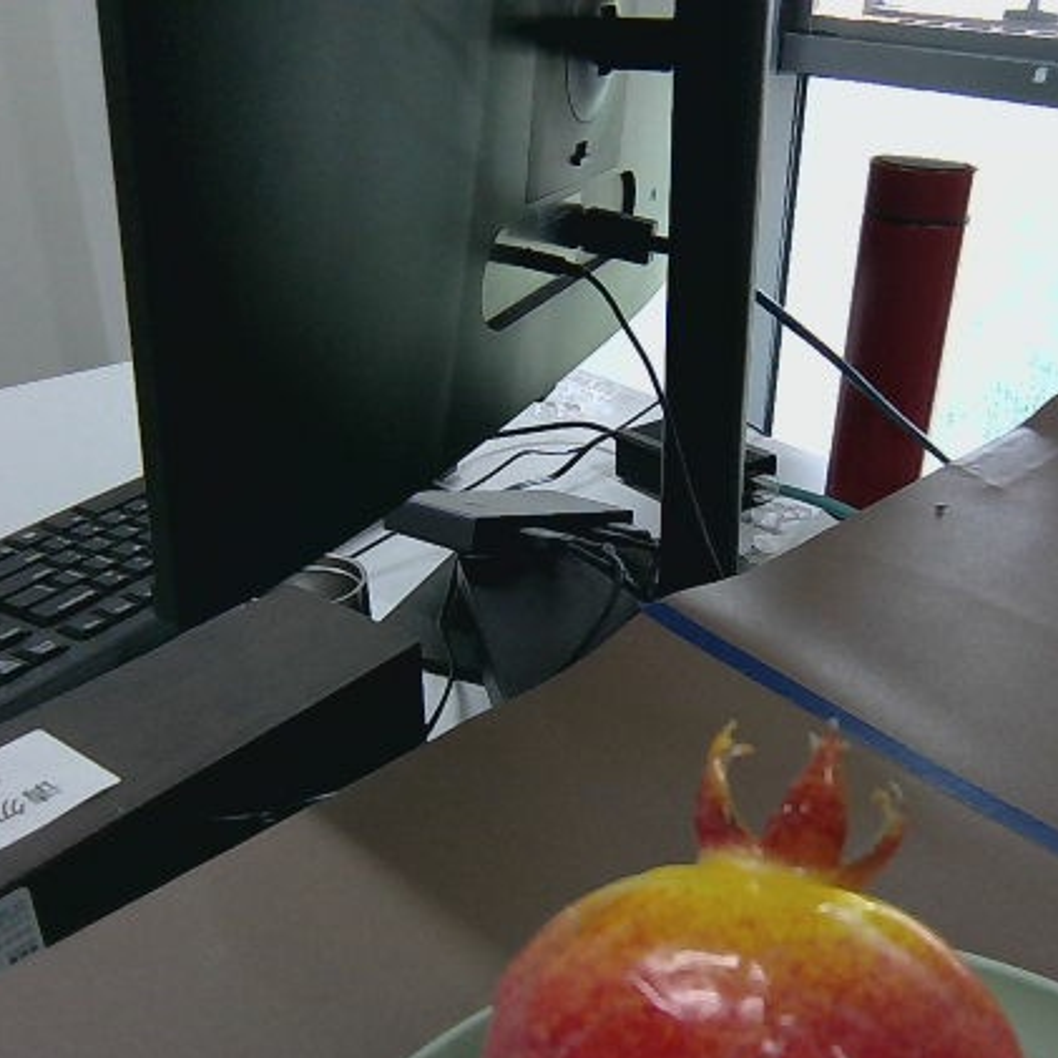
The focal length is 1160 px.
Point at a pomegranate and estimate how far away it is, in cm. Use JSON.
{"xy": [757, 1031], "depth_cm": 13.4}
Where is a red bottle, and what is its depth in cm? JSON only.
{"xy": [900, 327], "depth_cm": 68.6}
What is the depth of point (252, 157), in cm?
32.4
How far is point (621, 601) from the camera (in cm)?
57.2
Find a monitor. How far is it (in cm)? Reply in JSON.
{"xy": [360, 252], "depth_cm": 38.5}
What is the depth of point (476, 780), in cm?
35.8
